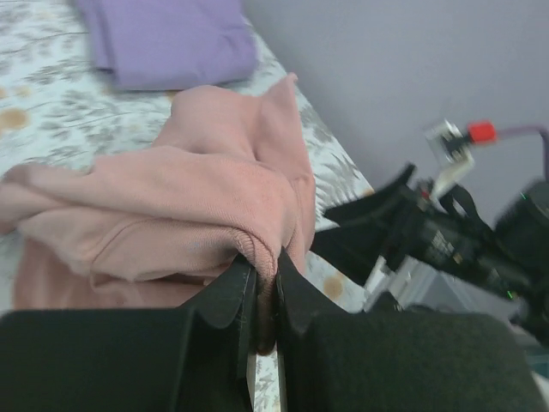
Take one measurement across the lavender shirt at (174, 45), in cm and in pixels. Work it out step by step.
True size ≈ 25.1 cm
Edge pixels: (92, 45), (254, 45)
Size in the image = 254 − 92 = 162 px
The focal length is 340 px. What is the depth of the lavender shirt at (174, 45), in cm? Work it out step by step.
Depth = focal length × true size ÷ size in the image = 340 × 25.1 ÷ 162 = 52.7 cm
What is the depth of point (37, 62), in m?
0.45
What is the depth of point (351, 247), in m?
0.33
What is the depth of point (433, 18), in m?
0.50
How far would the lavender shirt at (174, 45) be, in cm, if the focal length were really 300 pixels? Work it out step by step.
Depth = focal length × true size ÷ size in the image = 300 × 25.1 ÷ 162 = 46.5 cm
